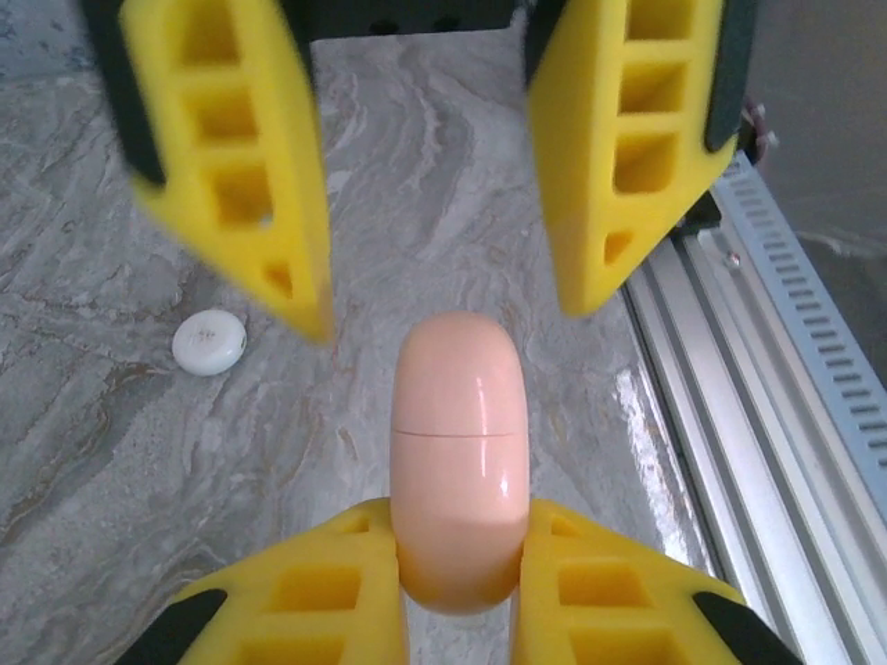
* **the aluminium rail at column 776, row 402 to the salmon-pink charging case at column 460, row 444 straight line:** 33.5 cm.
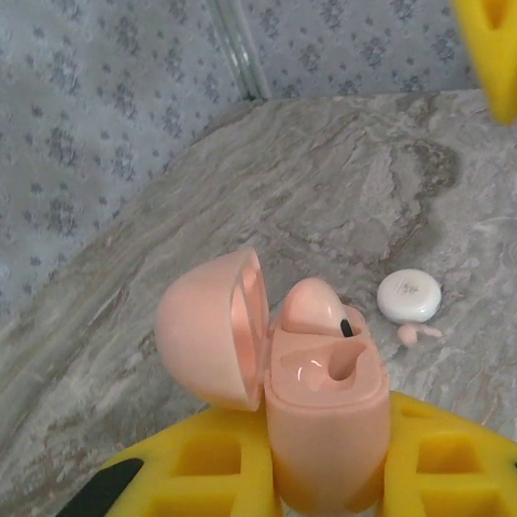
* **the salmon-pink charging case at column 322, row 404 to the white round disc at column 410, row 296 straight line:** 27.3 cm.
